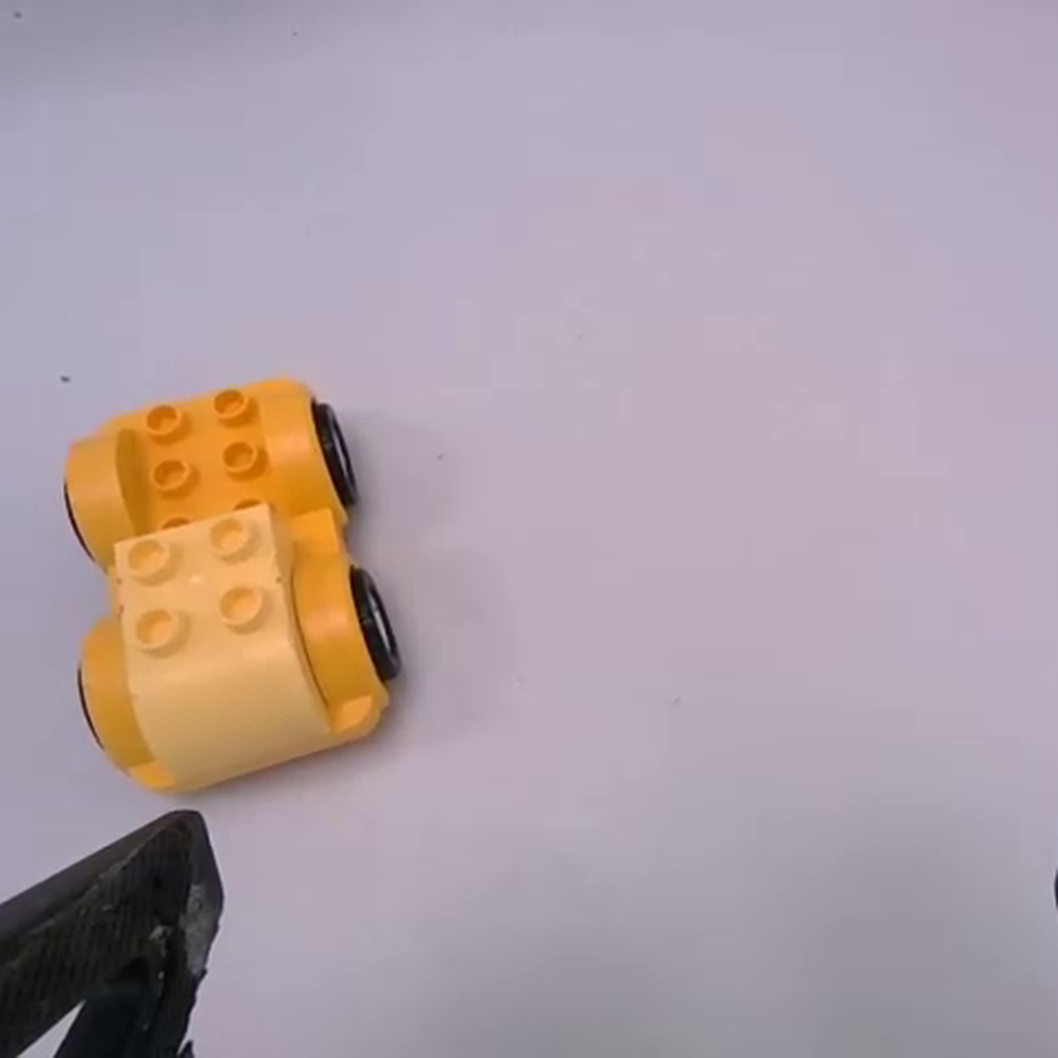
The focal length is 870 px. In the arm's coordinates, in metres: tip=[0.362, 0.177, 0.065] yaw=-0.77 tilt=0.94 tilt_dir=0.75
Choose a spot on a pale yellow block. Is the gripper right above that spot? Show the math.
Pale yellow block: at (228, 704)
Spot straight below the gripper: (614, 922)
Gap right in the image: about -0.077 m
Gap up in the image: about 0.037 m
Image right, in the arm's axes = (cos(yaw), sin(yaw)) = (cos(-0.77), sin(-0.77)) = (0.718, -0.696)
Image up, in the arm's axes = (-sin(yaw), cos(yaw)) = (0.696, 0.718)
Move = gap right * image right + gap up * image up = -0.077 * (0.718, -0.696) + 0.037 * (0.696, 0.718) = (-0.030, 0.080) m
Goal = tip + move = (0.362, 0.177) + (-0.030, 0.080) = (0.332, 0.257) m
Distance to move = sqrt((-0.030)^2 + 0.080^2) = 0.085 m
Lined up (within 0.02 m)? 0.085 >= 0.02, so no
